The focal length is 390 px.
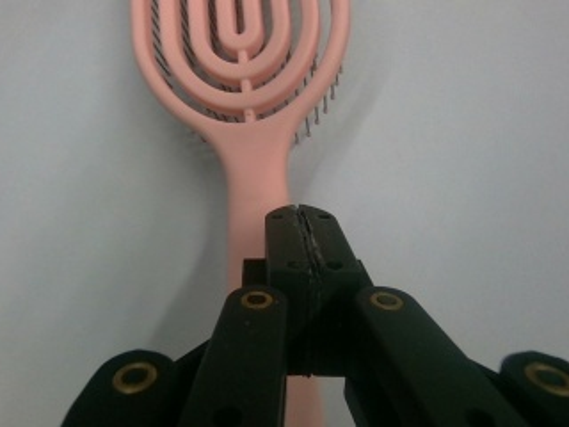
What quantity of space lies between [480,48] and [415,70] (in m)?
0.03

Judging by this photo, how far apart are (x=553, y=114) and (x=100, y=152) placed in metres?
0.18

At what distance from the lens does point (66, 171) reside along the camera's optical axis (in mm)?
153

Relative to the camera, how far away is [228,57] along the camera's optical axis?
0.12 meters

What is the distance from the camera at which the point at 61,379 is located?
0.452ft

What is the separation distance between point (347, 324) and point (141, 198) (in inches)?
4.17

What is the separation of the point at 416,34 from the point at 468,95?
34mm

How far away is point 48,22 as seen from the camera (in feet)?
0.55

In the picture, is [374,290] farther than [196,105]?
No

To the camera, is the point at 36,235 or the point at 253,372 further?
the point at 36,235

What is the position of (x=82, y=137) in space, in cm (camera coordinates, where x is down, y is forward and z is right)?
(-3.2, 15.6, -8.4)

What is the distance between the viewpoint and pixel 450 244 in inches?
5.90

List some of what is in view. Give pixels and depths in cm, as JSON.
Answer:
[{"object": "white bench", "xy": [18, 178], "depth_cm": 15.2}, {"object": "pink hairbrush", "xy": [242, 89], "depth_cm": 11.2}]

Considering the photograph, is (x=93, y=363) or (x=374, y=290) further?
(x=93, y=363)

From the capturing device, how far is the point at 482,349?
143 mm

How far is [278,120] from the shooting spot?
111 millimetres

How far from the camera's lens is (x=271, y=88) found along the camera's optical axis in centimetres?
11.0

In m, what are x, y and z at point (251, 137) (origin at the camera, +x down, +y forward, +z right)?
(-0.022, 0.111, -0.010)
